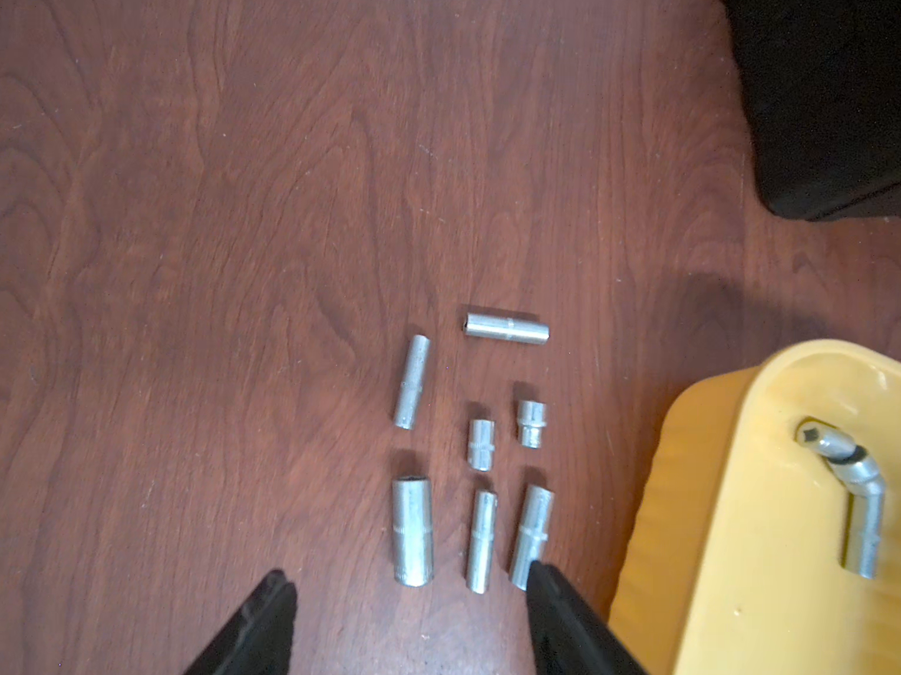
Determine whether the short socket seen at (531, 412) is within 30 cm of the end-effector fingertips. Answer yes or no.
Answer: yes
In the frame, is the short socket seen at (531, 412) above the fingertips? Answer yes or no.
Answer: yes
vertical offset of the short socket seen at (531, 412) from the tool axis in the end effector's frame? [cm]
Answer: down by 3.5 cm
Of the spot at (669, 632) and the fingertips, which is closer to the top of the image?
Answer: the fingertips
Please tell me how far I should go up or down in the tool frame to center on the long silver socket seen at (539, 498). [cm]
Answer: down by 7.0 cm
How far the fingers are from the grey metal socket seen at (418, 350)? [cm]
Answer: about 12.9 cm
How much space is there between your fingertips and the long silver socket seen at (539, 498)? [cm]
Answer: about 13.0 cm
